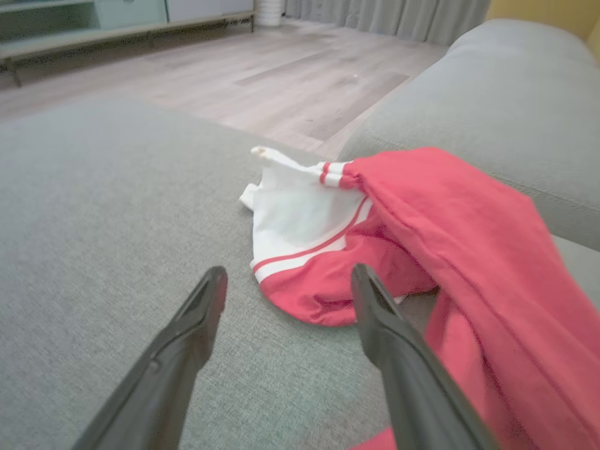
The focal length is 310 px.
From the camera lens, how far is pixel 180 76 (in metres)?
1.735

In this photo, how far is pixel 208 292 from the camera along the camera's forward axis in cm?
9.1

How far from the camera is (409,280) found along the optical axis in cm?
18.1

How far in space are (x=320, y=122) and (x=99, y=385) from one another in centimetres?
137.0

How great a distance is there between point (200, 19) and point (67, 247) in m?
2.556

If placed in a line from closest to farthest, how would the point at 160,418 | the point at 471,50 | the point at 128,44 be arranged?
the point at 160,418 → the point at 471,50 → the point at 128,44

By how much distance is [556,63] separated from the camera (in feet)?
3.167

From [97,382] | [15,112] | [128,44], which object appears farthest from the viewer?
[128,44]

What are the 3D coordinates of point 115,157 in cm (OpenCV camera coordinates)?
(-18.6, -6.9, 30.6)

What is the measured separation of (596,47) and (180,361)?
7.530ft

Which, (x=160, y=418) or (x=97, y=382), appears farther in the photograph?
(x=97, y=382)

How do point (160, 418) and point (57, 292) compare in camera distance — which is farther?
point (57, 292)

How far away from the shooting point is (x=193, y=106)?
1.414 m

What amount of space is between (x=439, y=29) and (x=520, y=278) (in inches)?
142.54

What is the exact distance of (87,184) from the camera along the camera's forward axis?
0.263m

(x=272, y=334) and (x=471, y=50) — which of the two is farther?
(x=471, y=50)

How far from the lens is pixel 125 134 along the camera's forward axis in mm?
352

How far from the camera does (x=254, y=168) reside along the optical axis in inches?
12.23

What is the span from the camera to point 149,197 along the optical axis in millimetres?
255

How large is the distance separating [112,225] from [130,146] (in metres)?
0.140

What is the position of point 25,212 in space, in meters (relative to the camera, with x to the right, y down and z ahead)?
(-0.218, -0.011, 0.230)

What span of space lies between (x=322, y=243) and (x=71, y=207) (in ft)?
0.662

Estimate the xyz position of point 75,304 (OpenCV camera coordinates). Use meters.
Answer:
(-0.132, 0.046, 0.170)
